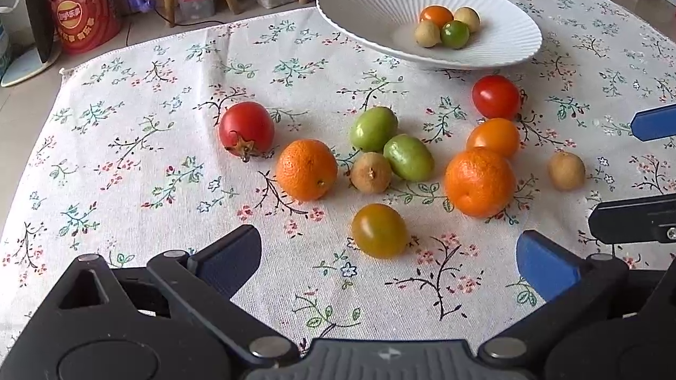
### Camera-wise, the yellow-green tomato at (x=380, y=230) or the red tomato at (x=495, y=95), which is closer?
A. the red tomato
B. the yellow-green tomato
B

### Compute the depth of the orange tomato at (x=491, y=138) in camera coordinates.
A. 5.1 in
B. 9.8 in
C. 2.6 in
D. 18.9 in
B

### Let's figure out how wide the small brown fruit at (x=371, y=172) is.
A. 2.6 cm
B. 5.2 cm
A

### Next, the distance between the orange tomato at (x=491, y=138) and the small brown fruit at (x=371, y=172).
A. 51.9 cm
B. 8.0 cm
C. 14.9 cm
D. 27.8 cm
B

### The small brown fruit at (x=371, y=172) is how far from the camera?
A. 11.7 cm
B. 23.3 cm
B

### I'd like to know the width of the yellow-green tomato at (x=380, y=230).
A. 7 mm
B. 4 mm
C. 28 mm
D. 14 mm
C

